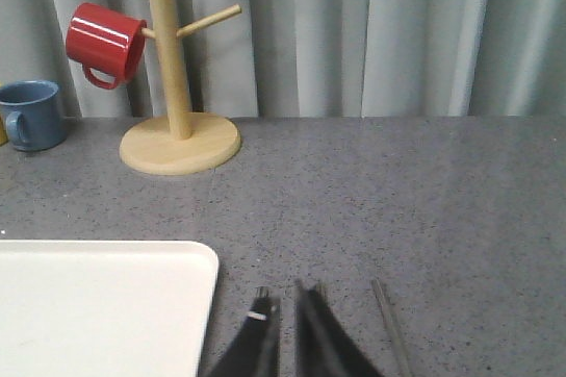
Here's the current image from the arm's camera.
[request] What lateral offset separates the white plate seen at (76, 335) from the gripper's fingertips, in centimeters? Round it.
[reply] left: 16 centimeters
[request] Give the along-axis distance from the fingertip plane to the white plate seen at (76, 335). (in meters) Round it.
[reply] 0.23 meters
